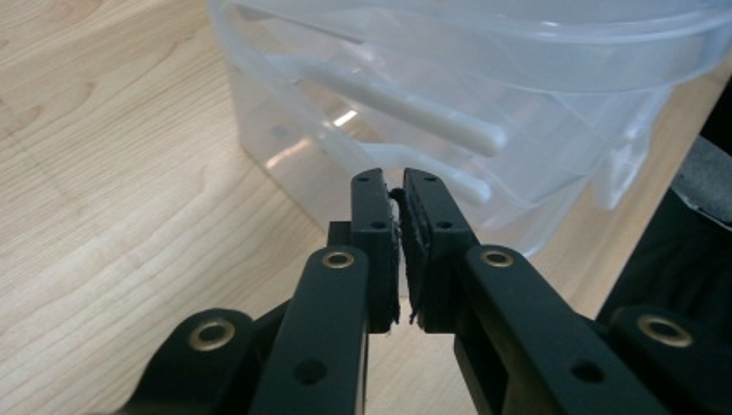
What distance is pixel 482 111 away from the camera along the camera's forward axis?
315mm

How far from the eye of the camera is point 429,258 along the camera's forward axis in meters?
0.086

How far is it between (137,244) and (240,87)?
10.9 centimetres

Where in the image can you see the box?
[484, 78]

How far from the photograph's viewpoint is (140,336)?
0.654ft

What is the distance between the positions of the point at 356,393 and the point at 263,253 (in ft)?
0.632

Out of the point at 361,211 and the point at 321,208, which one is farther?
the point at 321,208

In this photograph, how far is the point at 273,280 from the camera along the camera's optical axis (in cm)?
22.6

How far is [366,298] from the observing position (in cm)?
6.8

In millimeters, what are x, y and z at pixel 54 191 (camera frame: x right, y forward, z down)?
(-183, 218, -10)

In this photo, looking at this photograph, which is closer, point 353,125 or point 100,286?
point 100,286

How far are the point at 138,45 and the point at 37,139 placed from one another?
0.306 ft

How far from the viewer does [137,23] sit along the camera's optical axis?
0.905ft

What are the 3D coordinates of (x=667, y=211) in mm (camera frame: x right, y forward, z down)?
(331, 408, 4)

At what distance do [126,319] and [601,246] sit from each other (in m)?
0.325

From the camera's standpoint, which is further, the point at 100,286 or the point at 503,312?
the point at 100,286

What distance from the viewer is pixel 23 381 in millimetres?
182

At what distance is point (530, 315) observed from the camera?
60mm
